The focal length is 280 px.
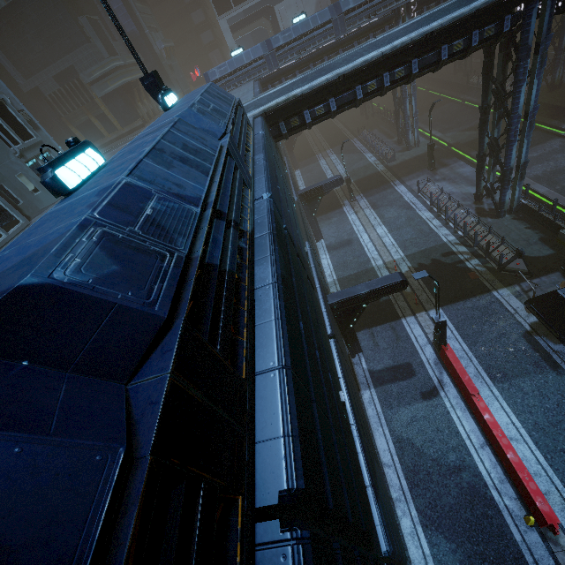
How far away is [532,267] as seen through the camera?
15.9 metres

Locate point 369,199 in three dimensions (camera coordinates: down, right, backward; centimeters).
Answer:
(-796, 830, -2697)

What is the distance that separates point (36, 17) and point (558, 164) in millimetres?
48974

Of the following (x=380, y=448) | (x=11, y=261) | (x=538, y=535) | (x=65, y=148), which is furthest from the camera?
(x=65, y=148)

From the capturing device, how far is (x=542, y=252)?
16266 mm

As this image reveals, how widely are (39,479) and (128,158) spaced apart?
4140 millimetres

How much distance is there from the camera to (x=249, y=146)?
940 cm

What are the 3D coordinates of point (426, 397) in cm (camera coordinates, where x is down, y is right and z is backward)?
(544, 682, -1334)

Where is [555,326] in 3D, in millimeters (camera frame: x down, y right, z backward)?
(1819, 11372, -11758)

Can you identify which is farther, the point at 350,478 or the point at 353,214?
the point at 353,214

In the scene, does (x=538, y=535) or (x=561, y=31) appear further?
(x=561, y=31)

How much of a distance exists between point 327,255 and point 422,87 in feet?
131

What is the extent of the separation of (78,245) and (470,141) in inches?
1463

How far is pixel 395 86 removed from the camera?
14039 mm

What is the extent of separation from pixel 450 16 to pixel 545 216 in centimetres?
1248

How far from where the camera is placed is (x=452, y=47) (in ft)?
42.5

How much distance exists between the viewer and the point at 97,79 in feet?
101

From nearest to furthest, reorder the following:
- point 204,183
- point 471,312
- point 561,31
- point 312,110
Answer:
point 204,183, point 312,110, point 471,312, point 561,31

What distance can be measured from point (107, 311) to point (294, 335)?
2500 millimetres

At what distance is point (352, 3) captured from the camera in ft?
73.4

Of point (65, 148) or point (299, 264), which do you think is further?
point (65, 148)

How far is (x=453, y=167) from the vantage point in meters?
25.4

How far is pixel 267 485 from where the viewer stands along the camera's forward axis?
246cm
